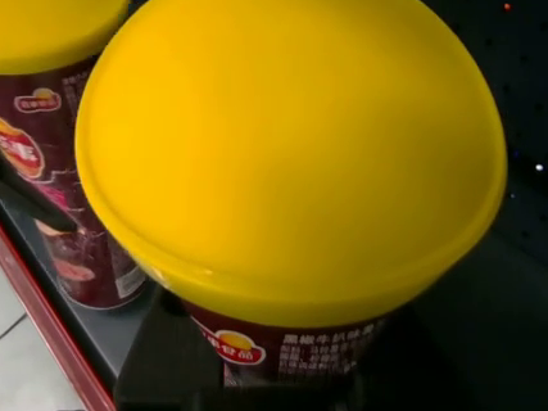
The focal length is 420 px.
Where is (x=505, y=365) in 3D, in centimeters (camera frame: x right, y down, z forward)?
(15.3, 10.7, 29.7)

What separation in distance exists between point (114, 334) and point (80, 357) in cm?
2.5

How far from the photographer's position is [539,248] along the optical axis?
1.082 ft

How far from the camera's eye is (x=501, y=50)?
0.953 feet

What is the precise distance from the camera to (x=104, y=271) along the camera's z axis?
0.22 meters

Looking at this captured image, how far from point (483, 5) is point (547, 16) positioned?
0.04 metres

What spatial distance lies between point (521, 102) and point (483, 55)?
1.58 inches

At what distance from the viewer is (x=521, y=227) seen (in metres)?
0.34

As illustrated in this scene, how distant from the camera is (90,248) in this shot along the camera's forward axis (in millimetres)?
203

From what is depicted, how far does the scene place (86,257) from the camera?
209 millimetres

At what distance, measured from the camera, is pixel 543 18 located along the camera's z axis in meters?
0.26

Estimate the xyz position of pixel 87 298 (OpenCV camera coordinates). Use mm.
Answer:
(-109, 55, 236)

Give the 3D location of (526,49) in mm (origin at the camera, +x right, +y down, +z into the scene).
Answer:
(157, -98, 279)

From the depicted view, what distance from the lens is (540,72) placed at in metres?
0.28

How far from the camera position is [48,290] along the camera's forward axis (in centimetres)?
27.7
